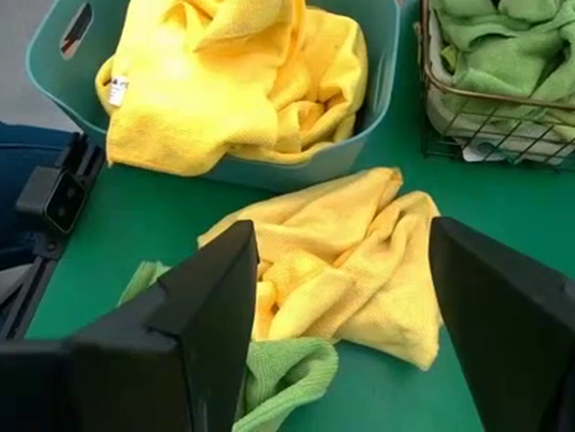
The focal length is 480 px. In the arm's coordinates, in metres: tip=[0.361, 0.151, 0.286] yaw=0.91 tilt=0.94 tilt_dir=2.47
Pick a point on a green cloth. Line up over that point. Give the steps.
Green cloth: at (291, 365)
Spot straight below the gripper: (308, 389)
Offset right in the image ≈ -0.010 m
Offset up in the image ≈ 0.016 m
Image right, in the arm's axes = (cos(yaw), sin(yaw)) = (cos(0.91), sin(0.91)) = (0.614, 0.790)
Image up, in the arm's axes = (-sin(yaw), cos(yaw)) = (-0.790, 0.614)
Move = offset right * image right + offset up * image up = -0.010 * (0.614, 0.790) + 0.016 * (-0.790, 0.614) = (-0.019, 0.002) m
Target = tip + move = (0.361, 0.151) + (-0.019, 0.002) = (0.342, 0.153) m
Length of the move = sqrt((-0.019)^2 + 0.002^2) = 0.019 m
Lined up to begin with (within 0.02 m)? 0.019 < 0.02, so yes
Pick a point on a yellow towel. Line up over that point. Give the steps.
Yellow towel: at (233, 73)
Spot straight below the gripper: (308, 389)
Offset right in the image ≈ -0.054 m
Offset up in the image ≈ 0.198 m
Image right, in the arm's axes = (cos(yaw), sin(yaw)) = (cos(0.91), sin(0.91)) = (0.614, 0.790)
Image up, in the arm's axes = (-sin(yaw), cos(yaw)) = (-0.790, 0.614)
Move = offset right * image right + offset up * image up = -0.054 * (0.614, 0.790) + 0.198 * (-0.790, 0.614) = (-0.190, 0.079) m
Target = tip + move = (0.361, 0.151) + (-0.190, 0.079) = (0.171, 0.230) m
Length of the move = sqrt((-0.190)^2 + 0.079^2) = 0.206 m
Lined up to begin with (within 0.02 m)? 0.206 >= 0.02, so no
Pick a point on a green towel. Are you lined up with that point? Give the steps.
Green towel: at (539, 46)
Spot straight below the gripper: (308, 389)
Offset right in the image ≈ 0.180 m
Offset up in the image ≈ 0.236 m
Image right, in the arm's axes = (cos(yaw), sin(yaw)) = (cos(0.91), sin(0.91)) = (0.614, 0.790)
Image up, in the arm's axes = (-sin(yaw), cos(yaw)) = (-0.790, 0.614)
Move = offset right * image right + offset up * image up = 0.180 * (0.614, 0.790) + 0.236 * (-0.790, 0.614) = (-0.076, 0.287) m
Target = tip + move = (0.361, 0.151) + (-0.076, 0.287) = (0.285, 0.438) m
Length of the move = sqrt((-0.076)^2 + 0.287^2) = 0.297 m
Lined up (within 0.02 m)? 0.297 >= 0.02, so no
